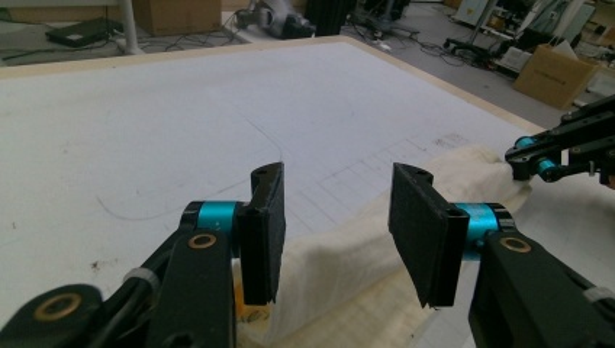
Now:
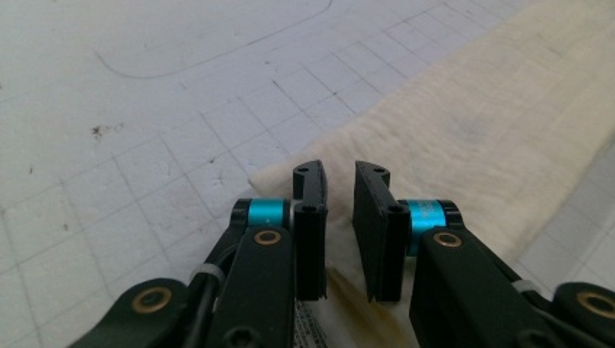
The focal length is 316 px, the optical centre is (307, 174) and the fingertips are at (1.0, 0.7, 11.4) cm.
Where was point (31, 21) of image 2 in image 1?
[44, 169]
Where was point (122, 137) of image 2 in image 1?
[116, 270]
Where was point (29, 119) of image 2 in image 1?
[38, 255]
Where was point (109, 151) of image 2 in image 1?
[105, 283]
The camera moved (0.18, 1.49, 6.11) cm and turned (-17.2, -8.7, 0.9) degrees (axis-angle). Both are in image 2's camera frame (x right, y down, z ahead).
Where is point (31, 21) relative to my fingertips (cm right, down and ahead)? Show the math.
In image 1: (44, 169)
Lens distortion: small
Without the rotation = (44, 169) rotated by (17.2, 8.7, -0.9) degrees = (106, 80)
Shift in x = 106 − 31 = 75 px
Pixels from centre = 106 − 307 = -201 px
Depth = (focal length × move right − pixels from centre × move ahead) ÷ shift = (316 × 0.18 − (-201) × 6.11) ÷ 75 = (56.88 − (-1228.11)) ÷ 75 = 1284.99 ÷ 75 = 17.1 cm
Right of the camera ≈ -15.1 cm
Down from the camera ≈ -8.4 cm
Offset = (right, down, depth) − fingertips = (-15.1, -8.4, 17.1) − (1.0, 0.7, 11.4) = (-16.1, -9.1, 5.7) cm
Between the fingers? no
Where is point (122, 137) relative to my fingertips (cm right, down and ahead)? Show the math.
In image 1: (116, 270)
Lens distortion: small
Without the rotation = (116, 270) rotated by (17.2, 8.7, -0.9) degrees = (184, 171)
Shift in x = 184 − 122 = 62 px
Pixels from centre = 184 − 307 = -123 px
Depth = (focal length × move right − pixels from centre × move ahead) ÷ shift = (316 × 0.18 − (-123) × 6.11) ÷ 62 = (56.88 − (-751.53)) ÷ 62 = 808.41 ÷ 62 = 13.0 cm
Right of the camera = (x − centre x) × depth ÷ focal length = (122 − 307) × 13.0 ÷ 316 = -7.6 cm
Down from the camera = (y − centre y) × depth ÷ focal length = (137 − 174) × 13.0 ÷ 316 = -1.5 cm
Offset = (right, down, depth) − fingertips = (-7.6, -1.5, 13.0) − (1.0, 0.7, 11.4) = (-8.6, -2.2, 1.6) cm
Between the fingers? no
